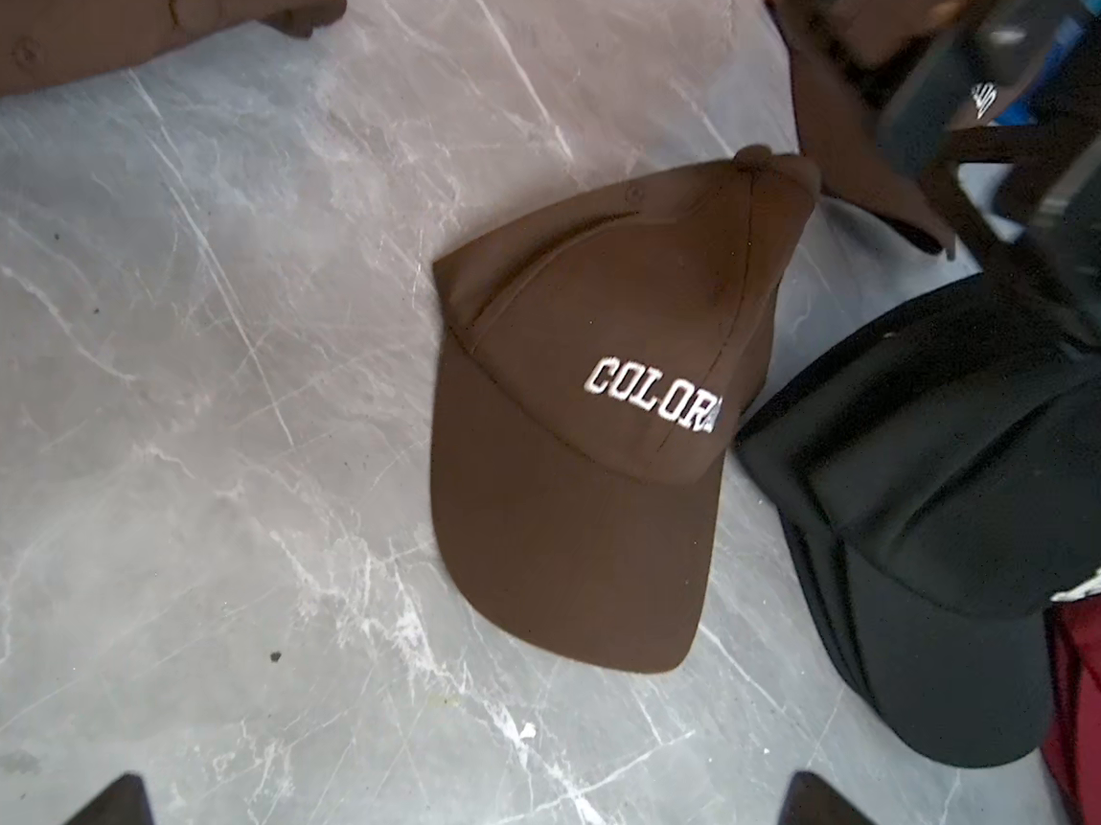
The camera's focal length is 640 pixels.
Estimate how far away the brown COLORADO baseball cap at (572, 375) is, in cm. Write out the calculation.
Actual span: about 13.9 cm
Edge pixels: (443, 340), (736, 421)
Apparent span = sqrt((736 - 443)^2 + (421 - 340)^2) = 304 px
Distance = focal length * actual span / apparent span = 640 * 13.9 / 304 = 29.3 cm
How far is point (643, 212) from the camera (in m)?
0.29
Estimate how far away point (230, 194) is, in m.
0.29
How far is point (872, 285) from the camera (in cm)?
45.0
